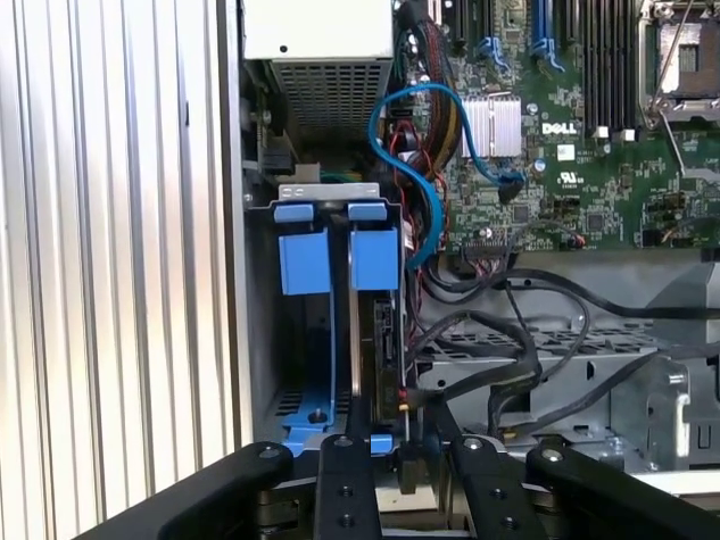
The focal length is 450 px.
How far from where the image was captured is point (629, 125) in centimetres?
33.5

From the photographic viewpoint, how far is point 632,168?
1.125ft

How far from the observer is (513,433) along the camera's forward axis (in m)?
0.249

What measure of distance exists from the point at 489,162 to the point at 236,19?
0.213 meters

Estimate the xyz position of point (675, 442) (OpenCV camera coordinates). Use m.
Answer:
(0.146, 0.080, 0.205)

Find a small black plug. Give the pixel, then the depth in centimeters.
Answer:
[408, 462], 17.0 centimeters

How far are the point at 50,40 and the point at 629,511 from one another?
1.427 ft

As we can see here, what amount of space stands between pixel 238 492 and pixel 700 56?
42.8cm

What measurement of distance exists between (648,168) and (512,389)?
8.50 inches

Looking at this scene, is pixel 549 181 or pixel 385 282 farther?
pixel 549 181

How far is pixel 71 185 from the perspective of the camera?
33.7 centimetres

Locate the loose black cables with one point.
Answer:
(532, 338)

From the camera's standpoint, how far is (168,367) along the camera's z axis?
34.5 centimetres

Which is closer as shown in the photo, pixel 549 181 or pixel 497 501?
pixel 497 501

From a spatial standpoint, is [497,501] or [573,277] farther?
[573,277]

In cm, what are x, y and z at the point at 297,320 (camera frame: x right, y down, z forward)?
(-4.7, 3.8, 33.8)

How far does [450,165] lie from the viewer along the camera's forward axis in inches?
13.17

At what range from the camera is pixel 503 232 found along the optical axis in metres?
0.338

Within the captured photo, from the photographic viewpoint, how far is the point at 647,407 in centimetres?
22.8

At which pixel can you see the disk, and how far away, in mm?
(375, 260), 198 mm
